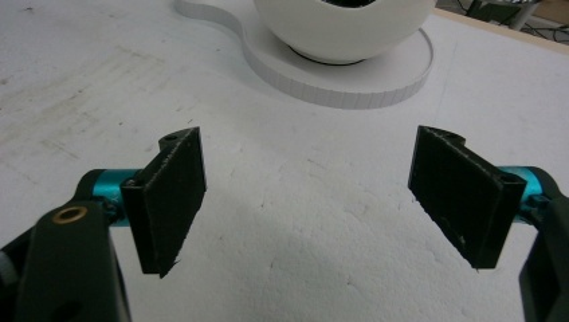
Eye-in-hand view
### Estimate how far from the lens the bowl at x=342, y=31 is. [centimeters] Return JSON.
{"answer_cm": 17.9}

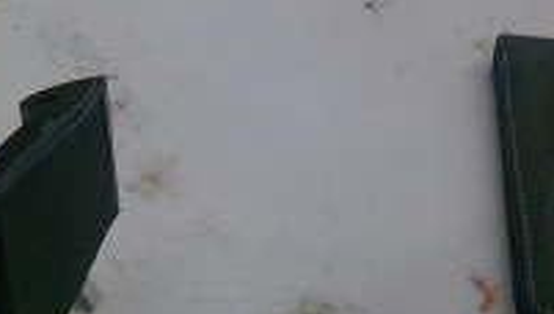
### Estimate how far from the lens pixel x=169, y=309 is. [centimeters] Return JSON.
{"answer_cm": 17.0}

